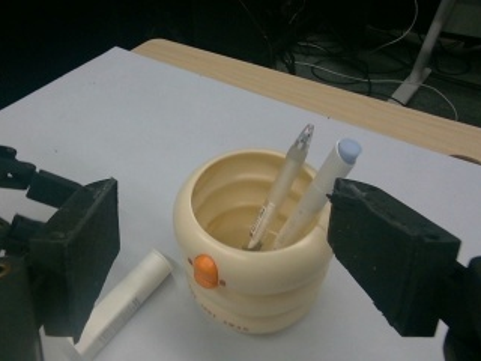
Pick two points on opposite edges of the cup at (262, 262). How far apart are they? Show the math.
Physical span ≈ 12.3 cm
Opposite edges: (234, 152), (280, 329)
Span in pixels = sqrt((280 - 234)^2 + (329 - 152)^2) = 183 px
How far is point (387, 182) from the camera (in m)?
0.315
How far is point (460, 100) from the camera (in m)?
1.321
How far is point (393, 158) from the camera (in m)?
0.335
